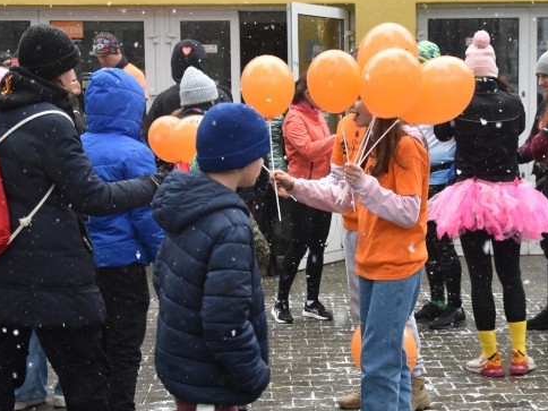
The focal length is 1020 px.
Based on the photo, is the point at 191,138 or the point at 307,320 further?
the point at 307,320

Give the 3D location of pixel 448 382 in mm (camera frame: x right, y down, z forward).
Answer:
(1142, 1155, 6617)

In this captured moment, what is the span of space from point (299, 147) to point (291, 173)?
0.24 meters

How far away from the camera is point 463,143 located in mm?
6739

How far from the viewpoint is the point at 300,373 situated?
23.0ft

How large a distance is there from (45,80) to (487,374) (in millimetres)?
3615

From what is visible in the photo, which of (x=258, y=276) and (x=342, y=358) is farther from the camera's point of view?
(x=342, y=358)

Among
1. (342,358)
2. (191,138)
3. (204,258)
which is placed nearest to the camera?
(204,258)

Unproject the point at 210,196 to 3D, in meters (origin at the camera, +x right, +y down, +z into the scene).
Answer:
(-0.23, -0.03, 3.70)

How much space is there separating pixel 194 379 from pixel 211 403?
0.10 metres

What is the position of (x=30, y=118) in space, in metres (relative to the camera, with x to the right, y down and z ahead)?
(-1.06, -0.38, 4.54)

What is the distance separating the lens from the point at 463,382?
6606 mm

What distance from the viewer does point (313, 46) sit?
10.7 meters

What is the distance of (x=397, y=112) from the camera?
4.70m

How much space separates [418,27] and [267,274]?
3.31 meters

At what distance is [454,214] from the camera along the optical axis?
6.54 metres

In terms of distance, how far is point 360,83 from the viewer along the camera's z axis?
497 centimetres

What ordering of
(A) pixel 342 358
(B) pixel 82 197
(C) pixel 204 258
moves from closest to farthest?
(C) pixel 204 258 < (B) pixel 82 197 < (A) pixel 342 358

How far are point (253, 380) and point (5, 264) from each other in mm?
1498

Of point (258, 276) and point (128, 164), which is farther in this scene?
point (128, 164)

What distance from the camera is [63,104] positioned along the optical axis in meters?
4.73

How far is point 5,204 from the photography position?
453 cm

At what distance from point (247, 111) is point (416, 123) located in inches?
56.0
